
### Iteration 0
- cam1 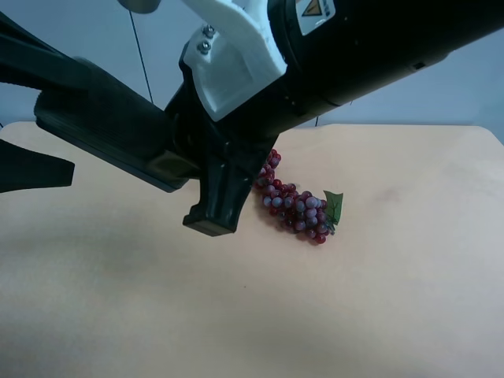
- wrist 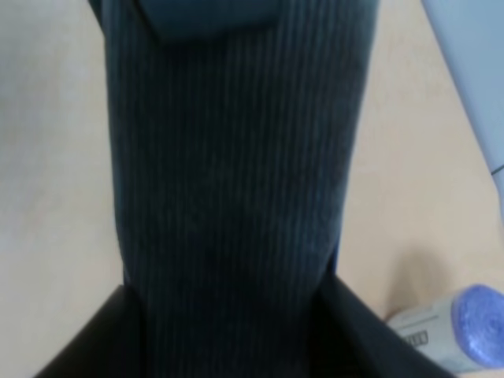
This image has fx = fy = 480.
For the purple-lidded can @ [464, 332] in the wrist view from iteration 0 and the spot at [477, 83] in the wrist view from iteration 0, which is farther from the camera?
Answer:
The spot at [477, 83] in the wrist view from iteration 0, it's more distant.

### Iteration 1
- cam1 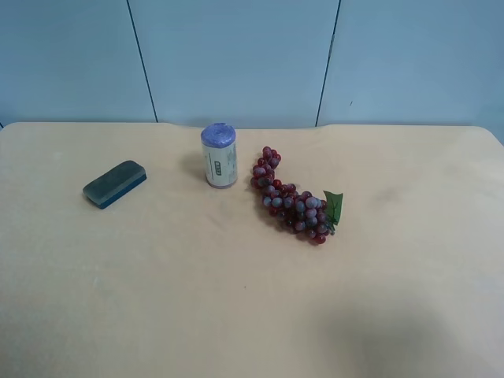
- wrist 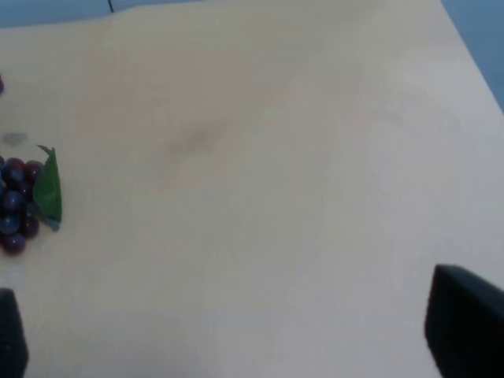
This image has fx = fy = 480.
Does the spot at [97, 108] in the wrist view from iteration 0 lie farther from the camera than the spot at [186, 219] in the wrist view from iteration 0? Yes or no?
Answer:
yes
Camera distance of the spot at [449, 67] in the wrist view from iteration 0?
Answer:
It's roughly 24.3 inches from the lens.
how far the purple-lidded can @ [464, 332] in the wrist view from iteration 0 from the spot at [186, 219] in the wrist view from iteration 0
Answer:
Straight line: 12.3 inches.
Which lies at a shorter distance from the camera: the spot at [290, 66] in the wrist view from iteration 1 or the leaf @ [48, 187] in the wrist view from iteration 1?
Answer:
The leaf @ [48, 187] in the wrist view from iteration 1, by the look of it.
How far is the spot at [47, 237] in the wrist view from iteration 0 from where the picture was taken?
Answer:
The spot at [47, 237] in the wrist view from iteration 0 sits about 15.6 inches away.
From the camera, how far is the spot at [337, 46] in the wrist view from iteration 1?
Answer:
The spot at [337, 46] in the wrist view from iteration 1 sits about 22.1 inches away.
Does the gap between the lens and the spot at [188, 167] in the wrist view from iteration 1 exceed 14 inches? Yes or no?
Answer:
yes
